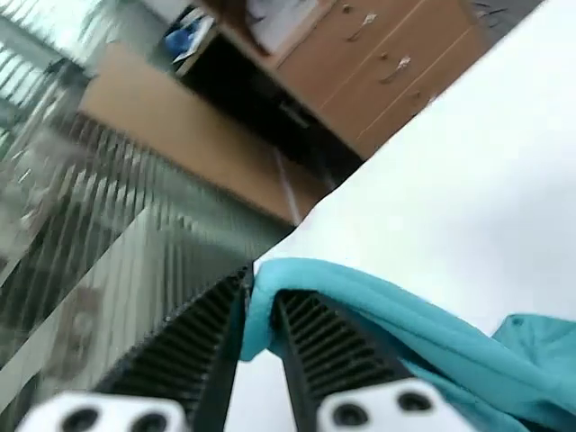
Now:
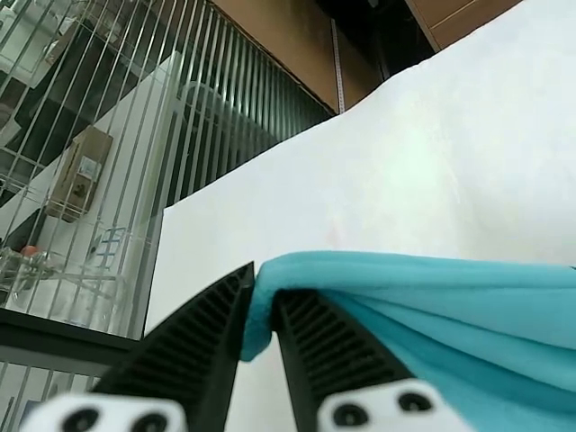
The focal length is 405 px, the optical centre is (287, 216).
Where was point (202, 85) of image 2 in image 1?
[175, 227]
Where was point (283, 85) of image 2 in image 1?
[243, 210]
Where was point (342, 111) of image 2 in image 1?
[298, 221]
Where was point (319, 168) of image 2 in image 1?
hidden
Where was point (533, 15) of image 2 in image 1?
[398, 151]
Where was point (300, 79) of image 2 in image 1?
[256, 203]
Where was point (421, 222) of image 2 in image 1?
hidden
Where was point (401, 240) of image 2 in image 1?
hidden
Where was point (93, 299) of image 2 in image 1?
out of view
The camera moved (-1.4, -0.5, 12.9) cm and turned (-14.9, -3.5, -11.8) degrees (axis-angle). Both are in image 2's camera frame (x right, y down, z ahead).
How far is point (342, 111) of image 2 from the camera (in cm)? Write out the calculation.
Match in image 1: (298, 221)
Lens distortion: small
With the camera's turn undone = (298, 221) rotated by (14.9, 3.5, 11.8) degrees = (333, 119)
Parallax in x = 333 − 342 = -9 px, too small to triangulate
Estimated depth ≈ 131.8 cm
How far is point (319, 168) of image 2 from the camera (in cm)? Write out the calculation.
Match in image 1: hidden, so can't triangulate
Estimated depth ≈ 43.8 cm
